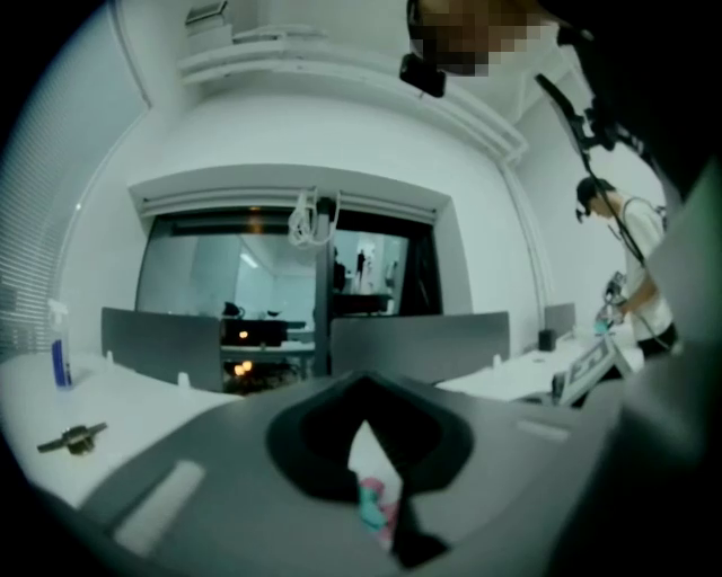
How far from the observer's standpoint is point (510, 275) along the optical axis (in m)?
1.03

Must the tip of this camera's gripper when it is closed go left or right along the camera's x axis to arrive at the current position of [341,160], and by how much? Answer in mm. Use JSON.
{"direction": "left", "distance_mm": 123}

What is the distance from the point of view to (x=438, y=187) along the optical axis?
945 millimetres

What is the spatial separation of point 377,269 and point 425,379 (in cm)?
93.6

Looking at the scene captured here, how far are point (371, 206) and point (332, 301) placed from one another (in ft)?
2.06

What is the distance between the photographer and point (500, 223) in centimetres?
111.5

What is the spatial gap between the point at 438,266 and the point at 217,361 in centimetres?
125.5

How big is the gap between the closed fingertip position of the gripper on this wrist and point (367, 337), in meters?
0.40

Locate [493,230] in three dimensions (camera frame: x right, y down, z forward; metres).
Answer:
(0.983, -0.445, 1.052)

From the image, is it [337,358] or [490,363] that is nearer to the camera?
[337,358]

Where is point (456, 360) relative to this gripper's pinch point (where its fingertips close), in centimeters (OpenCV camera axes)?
(33.8, 20.8, 44.4)

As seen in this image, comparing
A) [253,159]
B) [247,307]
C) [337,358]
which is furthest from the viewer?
[247,307]

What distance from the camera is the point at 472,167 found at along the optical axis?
118.5cm

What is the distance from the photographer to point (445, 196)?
961 millimetres

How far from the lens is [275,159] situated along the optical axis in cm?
68.9

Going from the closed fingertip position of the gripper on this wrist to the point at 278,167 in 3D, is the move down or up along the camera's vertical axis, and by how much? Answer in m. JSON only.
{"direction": "up", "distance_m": 0.680}

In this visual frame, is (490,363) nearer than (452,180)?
Yes

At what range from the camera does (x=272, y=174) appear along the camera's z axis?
0.74m

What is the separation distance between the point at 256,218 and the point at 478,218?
160.8 centimetres

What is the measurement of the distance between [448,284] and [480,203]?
722 millimetres

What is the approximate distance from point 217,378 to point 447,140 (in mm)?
2236

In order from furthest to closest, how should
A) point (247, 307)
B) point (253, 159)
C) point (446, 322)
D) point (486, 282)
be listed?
point (247, 307), point (486, 282), point (253, 159), point (446, 322)

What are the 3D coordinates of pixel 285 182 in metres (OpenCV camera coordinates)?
(-0.425, -0.599, 0.804)

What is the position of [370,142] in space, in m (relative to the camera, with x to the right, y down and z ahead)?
(0.051, -0.943, 0.885)

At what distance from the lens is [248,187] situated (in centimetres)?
78.1

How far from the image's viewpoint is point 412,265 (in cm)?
132.7
